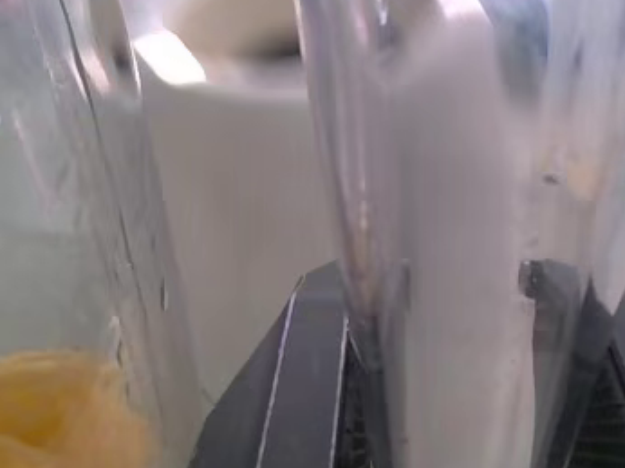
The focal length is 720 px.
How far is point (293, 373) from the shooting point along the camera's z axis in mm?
68

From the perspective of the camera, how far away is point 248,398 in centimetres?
6.6

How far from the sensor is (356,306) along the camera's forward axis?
74 millimetres

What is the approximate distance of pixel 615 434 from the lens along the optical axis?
0.063 metres

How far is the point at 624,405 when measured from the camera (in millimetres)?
63

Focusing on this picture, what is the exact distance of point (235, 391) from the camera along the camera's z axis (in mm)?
67

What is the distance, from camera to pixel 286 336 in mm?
72
